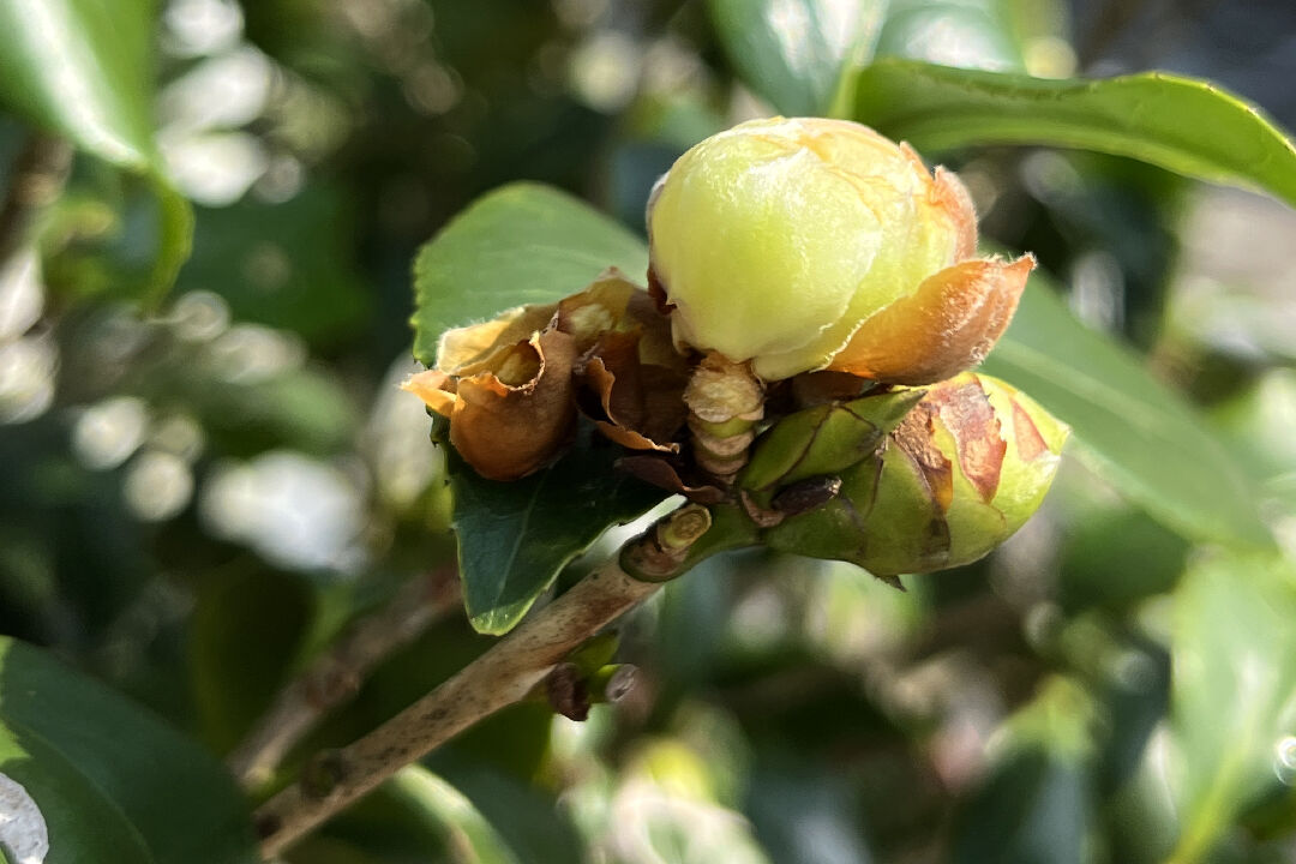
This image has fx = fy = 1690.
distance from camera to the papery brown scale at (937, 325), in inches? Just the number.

4.1

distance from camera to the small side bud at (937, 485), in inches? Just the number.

4.3

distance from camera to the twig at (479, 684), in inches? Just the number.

4.6

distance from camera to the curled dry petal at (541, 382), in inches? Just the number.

4.2

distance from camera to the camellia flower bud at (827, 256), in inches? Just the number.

4.1

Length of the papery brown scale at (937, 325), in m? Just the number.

0.014

